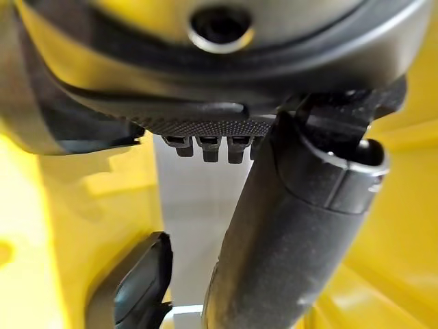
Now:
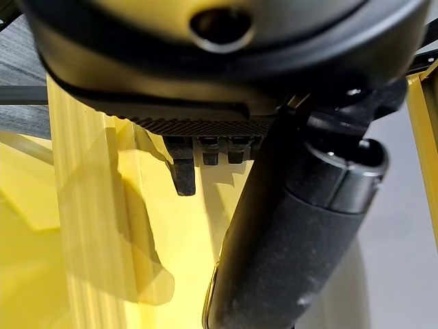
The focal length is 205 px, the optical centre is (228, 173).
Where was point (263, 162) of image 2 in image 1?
on the gripper
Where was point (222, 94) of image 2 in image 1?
on the gripper
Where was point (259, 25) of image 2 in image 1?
on the gripper
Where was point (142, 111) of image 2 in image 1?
on the gripper
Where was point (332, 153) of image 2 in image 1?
on the gripper
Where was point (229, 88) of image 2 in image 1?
on the gripper
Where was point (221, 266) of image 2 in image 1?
on the gripper
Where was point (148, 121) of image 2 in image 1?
on the gripper
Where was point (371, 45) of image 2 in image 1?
on the gripper
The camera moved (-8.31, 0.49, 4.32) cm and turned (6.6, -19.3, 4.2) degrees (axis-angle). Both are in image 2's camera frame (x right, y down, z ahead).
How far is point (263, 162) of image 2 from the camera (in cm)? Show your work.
Same point in image 1: it moves with the camera, so can't triangulate
Depth by eye ≈ 6.3 cm
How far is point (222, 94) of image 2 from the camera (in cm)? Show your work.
Same point in image 1: it moves with the camera, so can't triangulate
Depth by eye ≈ 5.4 cm
